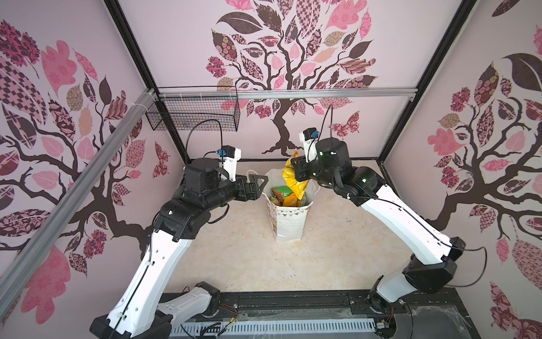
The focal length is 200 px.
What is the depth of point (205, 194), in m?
0.468
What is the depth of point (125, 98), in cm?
76.9
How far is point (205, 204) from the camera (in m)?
0.445
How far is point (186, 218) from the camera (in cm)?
39.8
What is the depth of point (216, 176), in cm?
45.0
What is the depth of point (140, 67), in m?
0.825
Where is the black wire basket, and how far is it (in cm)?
(215, 110), 109.3 cm
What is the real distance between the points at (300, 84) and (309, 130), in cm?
48.7
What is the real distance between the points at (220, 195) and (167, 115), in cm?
73.6
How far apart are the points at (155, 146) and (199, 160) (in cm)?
65.9
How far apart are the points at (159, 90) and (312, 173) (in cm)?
83.1
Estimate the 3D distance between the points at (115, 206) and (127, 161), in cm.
17.3
